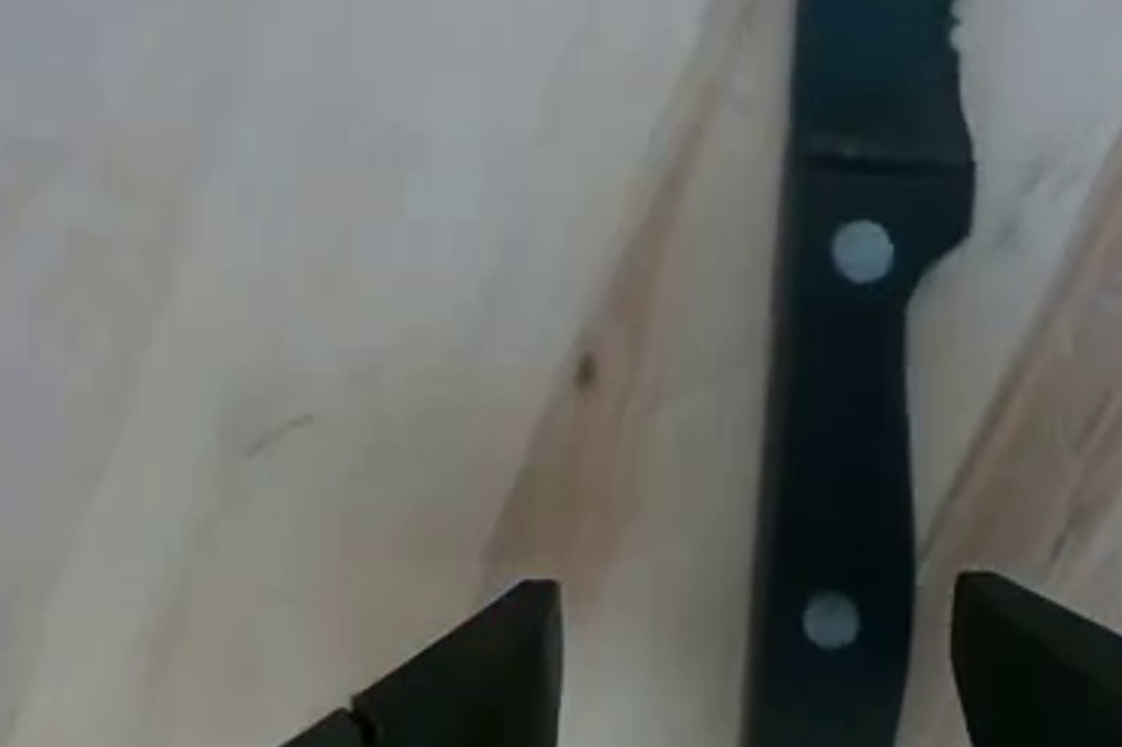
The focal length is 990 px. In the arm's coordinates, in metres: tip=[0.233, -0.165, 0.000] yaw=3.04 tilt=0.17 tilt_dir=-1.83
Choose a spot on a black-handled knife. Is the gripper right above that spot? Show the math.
Black-handled knife: pixel (833, 580)
Going straight down, the gripper lands at: (736, 572)
Offset right in the image ≈ 0.011 m
Offset up in the image ≈ 0.000 m
Image right, in the arm's axes = (cos(yaw), sin(yaw)) = (cos(3.04), sin(3.04)) = (-0.995, 0.101)
Image up, in the arm's axes = (-sin(yaw), cos(yaw)) = (-0.101, -0.995)
Move = offset right × image right + offset up × image up = 0.011 × (-0.995, 0.101) + 0.000 × (-0.101, -0.995) = (-0.011, 0.001) m
New position = tip + move = (0.233, -0.165) + (-0.011, 0.001) = (0.222, -0.164) m
Distance to move = √((-0.011)² + 0.001²) = 0.011 m
Lined up (within 0.02 m)? 0.011 < 0.02, so yes
